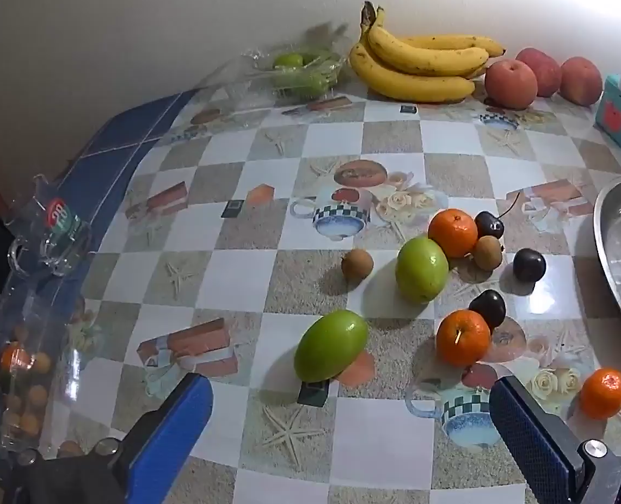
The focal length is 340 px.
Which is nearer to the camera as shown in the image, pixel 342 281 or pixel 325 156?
pixel 342 281

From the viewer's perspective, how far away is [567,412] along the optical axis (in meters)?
0.164

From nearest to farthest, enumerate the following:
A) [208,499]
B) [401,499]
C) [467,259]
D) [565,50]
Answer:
[401,499] → [208,499] → [467,259] → [565,50]

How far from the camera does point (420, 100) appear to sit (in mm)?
389

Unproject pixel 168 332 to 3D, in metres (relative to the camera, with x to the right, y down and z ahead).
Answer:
(-0.129, 0.069, 0.275)

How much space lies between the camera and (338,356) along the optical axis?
0.674 ft

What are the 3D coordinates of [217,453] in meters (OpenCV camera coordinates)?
(-0.072, 0.145, 0.206)

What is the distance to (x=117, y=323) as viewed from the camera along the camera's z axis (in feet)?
0.965

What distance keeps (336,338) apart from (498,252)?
14.2 cm

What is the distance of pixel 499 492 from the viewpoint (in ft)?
0.487

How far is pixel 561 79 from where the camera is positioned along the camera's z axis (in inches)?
13.50

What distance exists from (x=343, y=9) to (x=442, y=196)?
1.211 ft

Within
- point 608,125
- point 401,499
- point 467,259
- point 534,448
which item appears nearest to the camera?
point 534,448

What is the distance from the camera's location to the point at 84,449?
22.1cm

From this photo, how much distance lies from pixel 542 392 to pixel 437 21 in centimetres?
51.6

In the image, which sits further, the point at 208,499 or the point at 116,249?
the point at 116,249

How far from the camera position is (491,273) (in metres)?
0.243

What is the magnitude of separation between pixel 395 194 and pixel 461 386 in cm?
18.5

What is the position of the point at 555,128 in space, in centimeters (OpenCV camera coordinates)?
(30.8, -16.9, 32.7)

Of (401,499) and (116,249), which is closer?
(401,499)

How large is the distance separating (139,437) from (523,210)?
328mm

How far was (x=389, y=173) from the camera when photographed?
1.070 ft

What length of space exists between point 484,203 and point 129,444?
1.034 feet
